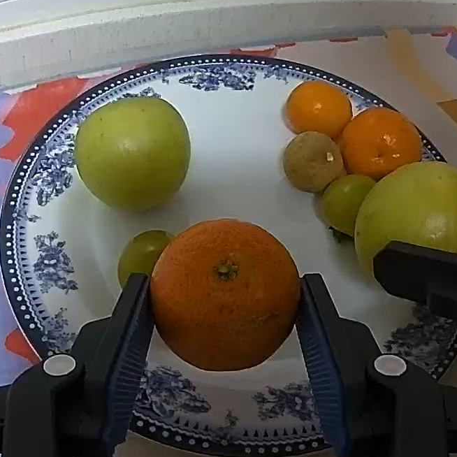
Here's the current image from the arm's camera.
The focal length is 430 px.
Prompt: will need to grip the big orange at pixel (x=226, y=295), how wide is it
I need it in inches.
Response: 1.5 in

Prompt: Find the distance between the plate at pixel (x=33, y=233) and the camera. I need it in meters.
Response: 0.166 m

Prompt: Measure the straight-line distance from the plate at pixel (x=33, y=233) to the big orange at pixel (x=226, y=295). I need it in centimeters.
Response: 10.4 cm

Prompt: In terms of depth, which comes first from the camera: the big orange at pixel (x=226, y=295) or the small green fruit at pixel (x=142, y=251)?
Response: the big orange

